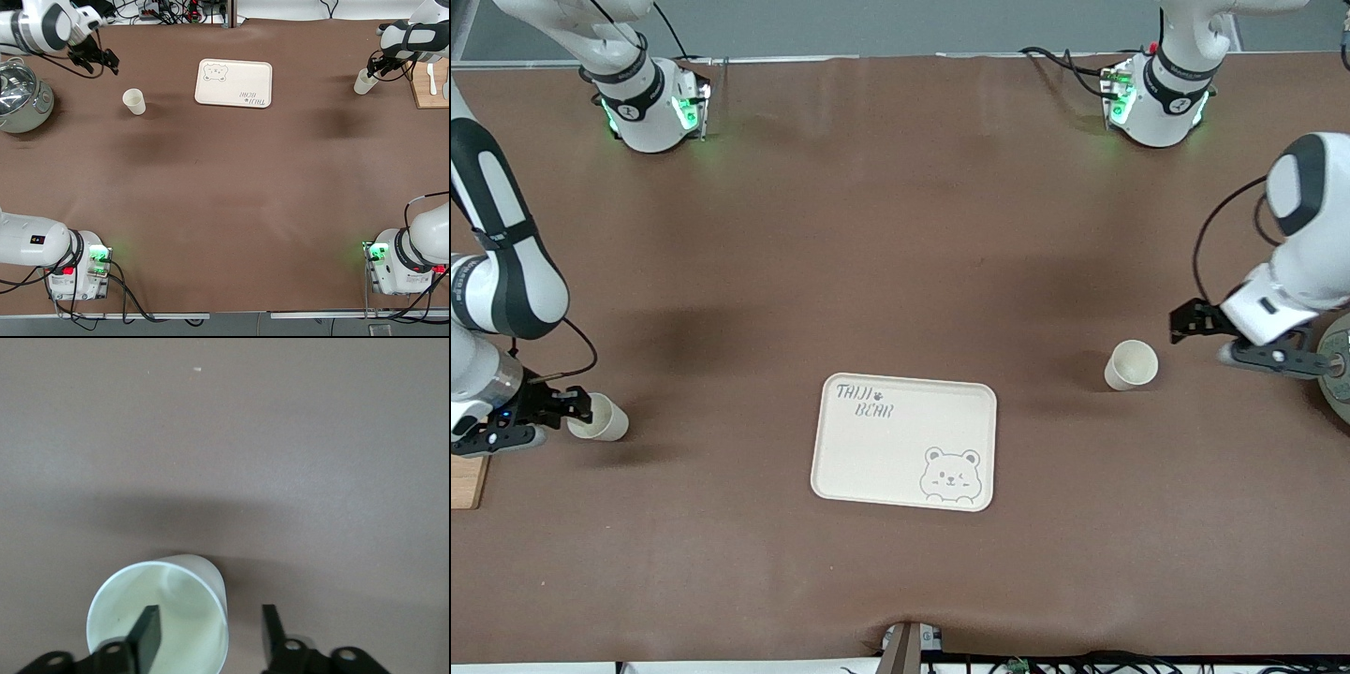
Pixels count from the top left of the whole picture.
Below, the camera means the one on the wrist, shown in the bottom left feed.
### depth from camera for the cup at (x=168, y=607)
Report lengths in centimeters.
22.6 cm

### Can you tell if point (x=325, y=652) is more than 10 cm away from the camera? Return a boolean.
true

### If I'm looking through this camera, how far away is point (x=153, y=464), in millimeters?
233 mm

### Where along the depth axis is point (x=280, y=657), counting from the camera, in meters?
0.104 m

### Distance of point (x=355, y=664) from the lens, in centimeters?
9.8 cm

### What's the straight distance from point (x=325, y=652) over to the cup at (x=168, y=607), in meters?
0.125 m

